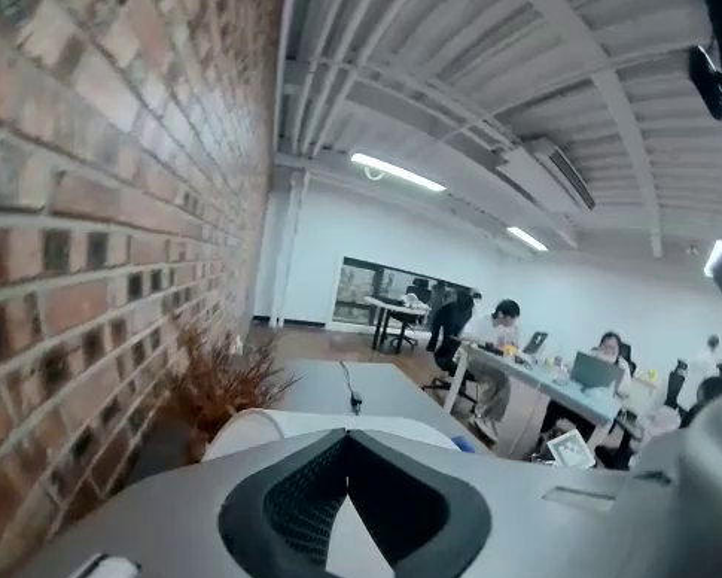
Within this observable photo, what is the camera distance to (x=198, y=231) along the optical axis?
0.550 metres

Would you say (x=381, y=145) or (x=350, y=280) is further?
(x=350, y=280)

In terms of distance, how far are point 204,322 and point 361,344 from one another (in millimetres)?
2961

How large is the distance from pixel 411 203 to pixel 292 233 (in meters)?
1.954

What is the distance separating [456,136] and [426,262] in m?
2.470

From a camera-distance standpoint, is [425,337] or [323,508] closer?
[323,508]

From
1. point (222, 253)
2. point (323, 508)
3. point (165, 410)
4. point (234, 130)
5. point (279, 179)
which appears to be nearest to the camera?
point (323, 508)

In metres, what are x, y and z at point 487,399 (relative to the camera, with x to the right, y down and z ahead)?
(1.169, 0.975, 1.771)

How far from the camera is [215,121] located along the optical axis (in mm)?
476

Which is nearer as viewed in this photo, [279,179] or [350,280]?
[279,179]

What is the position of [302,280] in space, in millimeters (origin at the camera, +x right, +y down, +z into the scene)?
(-963, -146, 3663)

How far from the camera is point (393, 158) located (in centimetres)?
301.3

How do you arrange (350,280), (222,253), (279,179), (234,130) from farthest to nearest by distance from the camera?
(350,280)
(279,179)
(222,253)
(234,130)

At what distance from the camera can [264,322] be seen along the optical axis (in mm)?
3481

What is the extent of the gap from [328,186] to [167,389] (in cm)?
372.4

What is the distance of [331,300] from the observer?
3910 mm

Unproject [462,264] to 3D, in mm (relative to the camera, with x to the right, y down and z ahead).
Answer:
(2167, -547, 4677)

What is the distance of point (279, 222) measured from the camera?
3392 millimetres

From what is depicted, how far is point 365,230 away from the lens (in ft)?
12.844

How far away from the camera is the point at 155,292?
0.337m

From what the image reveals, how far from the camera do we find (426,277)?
4.361 metres

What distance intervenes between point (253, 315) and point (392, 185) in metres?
3.049

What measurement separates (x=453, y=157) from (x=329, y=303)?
2.882m
